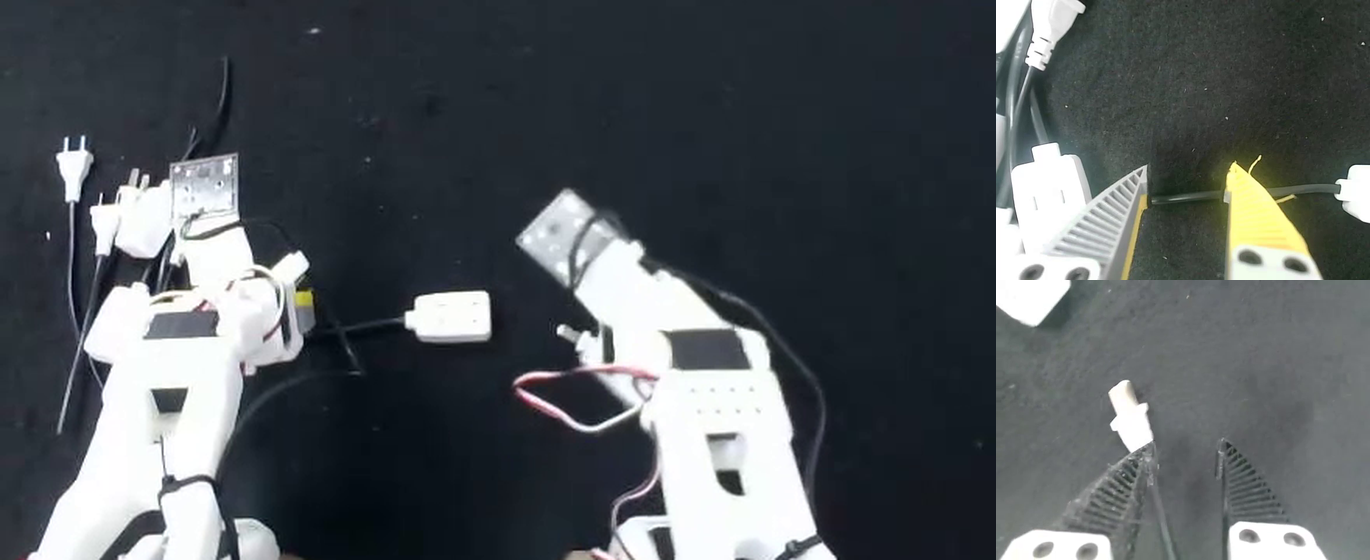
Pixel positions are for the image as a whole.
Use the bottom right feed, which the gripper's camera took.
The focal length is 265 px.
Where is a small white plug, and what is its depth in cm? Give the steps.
Pixel: (1131, 420)
Edge pixels: (1112, 429), (1146, 403)
Apparent size = sqrt((1146 - 1112)^2 + (429 - 403)^2) = 43 px
True size ≈ 2.4 cm
Distance = focal length * true size / apparent size = 265 * 2.4 / 43 = 14.8 cm
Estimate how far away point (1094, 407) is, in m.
0.14
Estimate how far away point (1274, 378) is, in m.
0.17
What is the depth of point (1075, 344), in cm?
13.7
